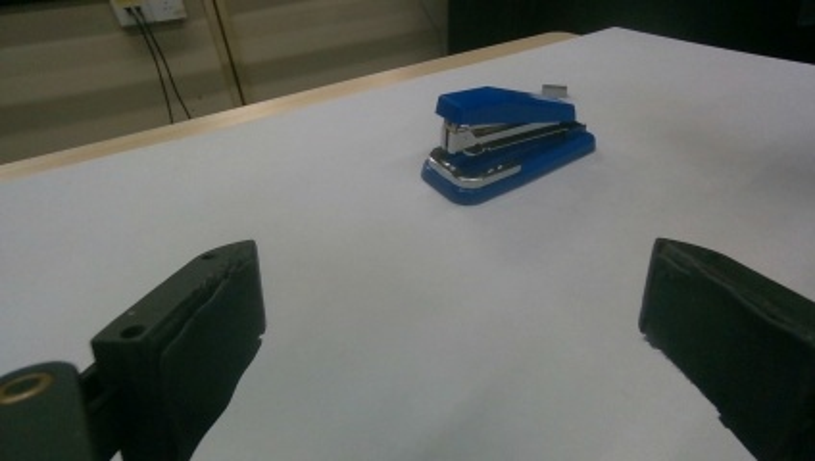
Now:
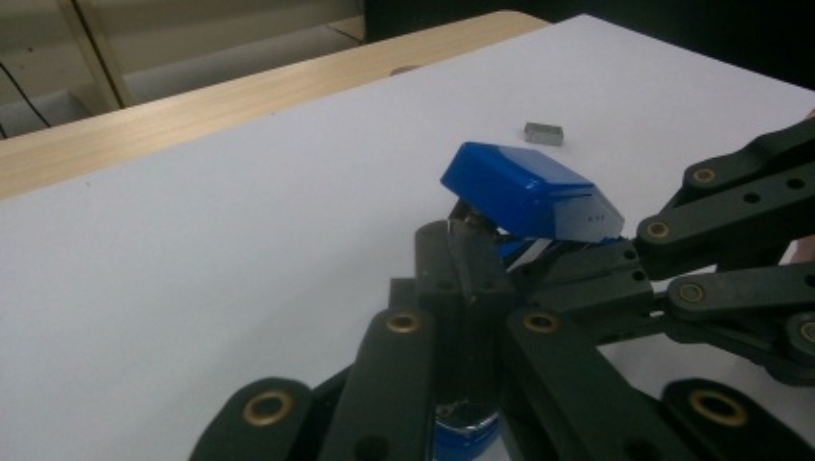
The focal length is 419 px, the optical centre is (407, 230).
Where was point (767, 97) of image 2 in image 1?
[753, 68]
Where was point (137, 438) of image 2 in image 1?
[314, 193]
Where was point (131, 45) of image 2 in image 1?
[265, 91]
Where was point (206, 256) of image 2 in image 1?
[341, 141]
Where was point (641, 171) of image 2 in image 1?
[618, 109]
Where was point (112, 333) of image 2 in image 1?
[298, 164]
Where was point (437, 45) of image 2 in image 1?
[492, 55]
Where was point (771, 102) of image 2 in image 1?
[754, 71]
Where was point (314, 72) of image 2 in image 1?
[402, 73]
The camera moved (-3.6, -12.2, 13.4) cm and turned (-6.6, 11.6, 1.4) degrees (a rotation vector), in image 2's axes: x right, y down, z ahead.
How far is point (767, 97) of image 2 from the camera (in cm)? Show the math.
Match in image 1: (753, 68)
Lens distortion: small
Without the rotation = (753, 68) rotated by (6.6, -11.6, -1.4) degrees = (638, 29)
Parallax in x = 638 − 767 = -129 px
Pixels from centre = 638 − 407 = 231 px
Depth = (focal length × move right − pixels from centre × move ahead) / parallax = (419 × (-3.6) − 231 × 13.4) / (-129) = (-1508.4 − 3095.4) / (-129) = -4603.8 / (-129) = 35.7 cm
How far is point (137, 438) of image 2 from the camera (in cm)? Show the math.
Match in image 1: (314, 193)
Lens distortion: small
Without the rotation = (314, 193) rotated by (6.6, -11.6, -1.4) degrees = (215, 143)
Parallax in y = 143 − 438 = -295 px
Pixels from centre = 143 − 230 = -87 px
Depth = (focal length × move down − pixels from centre × move ahead) / parallax = (419 × (-12.2) − (-87) × 13.4) / (-295) = (-5111.8 − (-1165.8)) / (-295) = -3946 / (-295) = 13.4 cm
